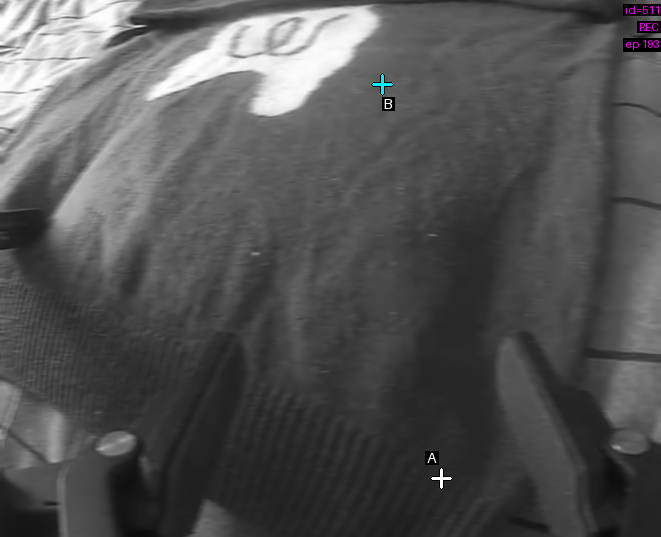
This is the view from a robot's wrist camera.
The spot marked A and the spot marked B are 15.7 centimeters apart.
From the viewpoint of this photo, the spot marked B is 20.8 centimeters away.
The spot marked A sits 13.1 centimeters from the camera.
